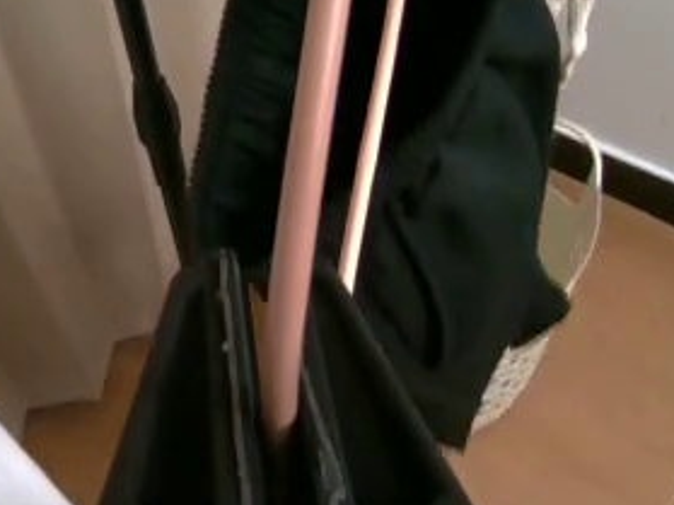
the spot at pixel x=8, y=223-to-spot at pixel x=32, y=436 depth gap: 0.32 m
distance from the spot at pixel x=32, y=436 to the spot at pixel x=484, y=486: 0.75 m
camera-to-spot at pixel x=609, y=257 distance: 1.58 m
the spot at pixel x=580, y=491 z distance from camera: 1.25 m
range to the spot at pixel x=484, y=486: 1.24 m
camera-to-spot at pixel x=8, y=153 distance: 0.95 m
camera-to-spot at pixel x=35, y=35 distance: 0.92 m
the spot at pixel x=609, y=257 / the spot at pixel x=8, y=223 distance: 1.10 m
